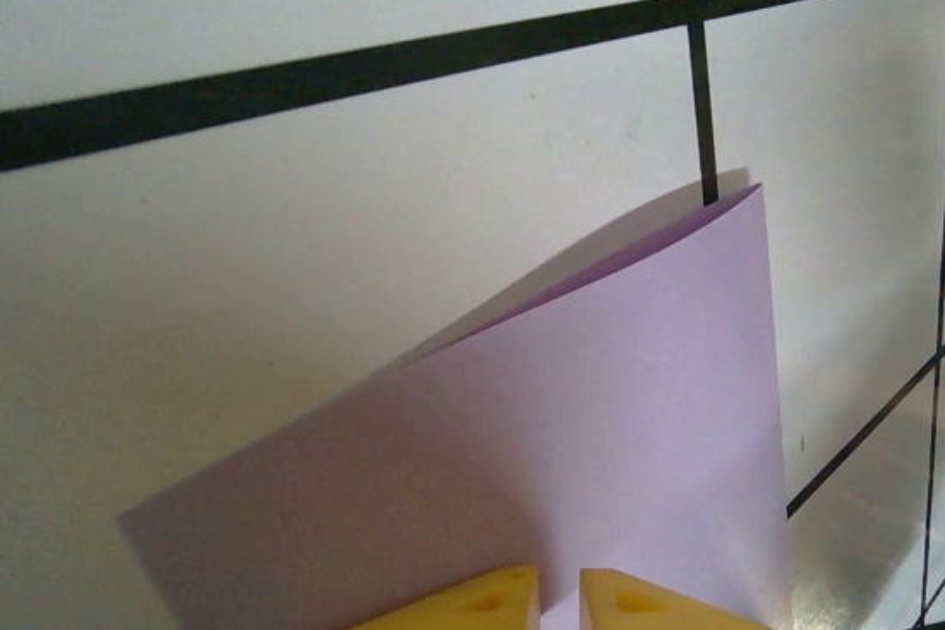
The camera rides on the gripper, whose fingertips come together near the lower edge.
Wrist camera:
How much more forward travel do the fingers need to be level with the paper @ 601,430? 1.4 cm
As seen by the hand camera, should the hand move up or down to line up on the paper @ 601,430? up
